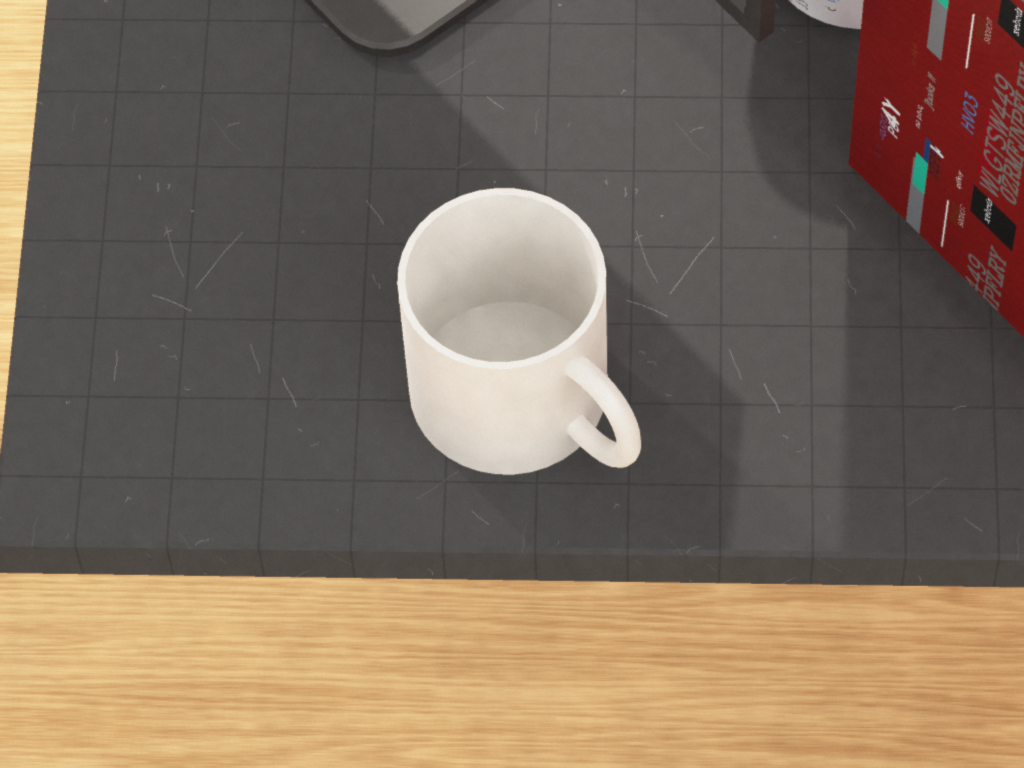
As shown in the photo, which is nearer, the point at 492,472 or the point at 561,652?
the point at 492,472

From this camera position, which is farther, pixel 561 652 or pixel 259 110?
pixel 561 652

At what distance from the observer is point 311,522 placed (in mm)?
1614

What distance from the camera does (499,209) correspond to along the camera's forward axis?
1.590 metres

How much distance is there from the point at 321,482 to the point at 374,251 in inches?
4.45

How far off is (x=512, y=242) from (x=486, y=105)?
116mm

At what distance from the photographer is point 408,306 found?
155.6cm

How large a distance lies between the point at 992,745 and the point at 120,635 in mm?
511

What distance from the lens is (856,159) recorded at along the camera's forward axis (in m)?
1.678

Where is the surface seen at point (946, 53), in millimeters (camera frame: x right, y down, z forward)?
(172, -131, 1543)

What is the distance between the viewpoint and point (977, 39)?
1.513 meters

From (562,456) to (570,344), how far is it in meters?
0.089

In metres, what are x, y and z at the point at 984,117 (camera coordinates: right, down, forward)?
(0.188, -0.106, 1.549)

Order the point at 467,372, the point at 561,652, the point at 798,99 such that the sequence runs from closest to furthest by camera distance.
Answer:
the point at 467,372 → the point at 798,99 → the point at 561,652

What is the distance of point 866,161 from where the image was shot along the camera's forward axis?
167.1cm

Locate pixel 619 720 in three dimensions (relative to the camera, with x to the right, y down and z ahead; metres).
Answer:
(0.062, 0.194, 2.247)

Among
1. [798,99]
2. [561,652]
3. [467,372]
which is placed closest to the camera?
[467,372]

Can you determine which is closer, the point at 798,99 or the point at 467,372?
the point at 467,372

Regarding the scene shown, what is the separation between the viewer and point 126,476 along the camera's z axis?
1.626 meters

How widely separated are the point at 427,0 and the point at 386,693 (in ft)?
2.100

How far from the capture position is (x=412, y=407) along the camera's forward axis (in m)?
1.634

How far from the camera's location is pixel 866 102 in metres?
1.634

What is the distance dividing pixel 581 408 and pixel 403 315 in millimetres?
90
